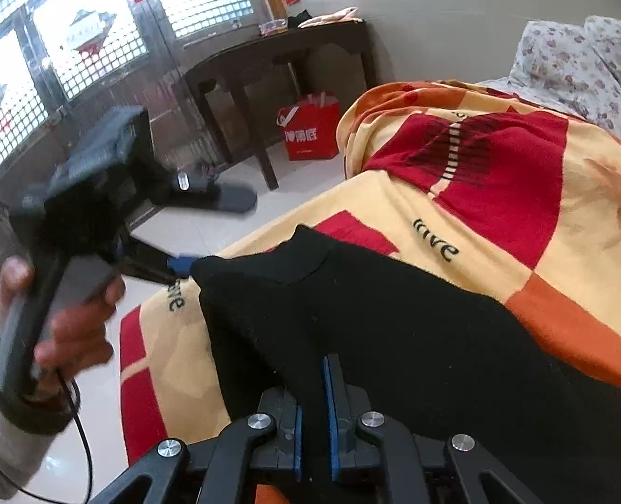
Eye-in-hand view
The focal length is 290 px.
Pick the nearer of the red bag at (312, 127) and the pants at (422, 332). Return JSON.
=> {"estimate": "pants"}
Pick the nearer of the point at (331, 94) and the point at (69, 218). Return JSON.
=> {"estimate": "point at (69, 218)"}
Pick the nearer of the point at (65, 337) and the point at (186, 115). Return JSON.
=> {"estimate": "point at (65, 337)"}
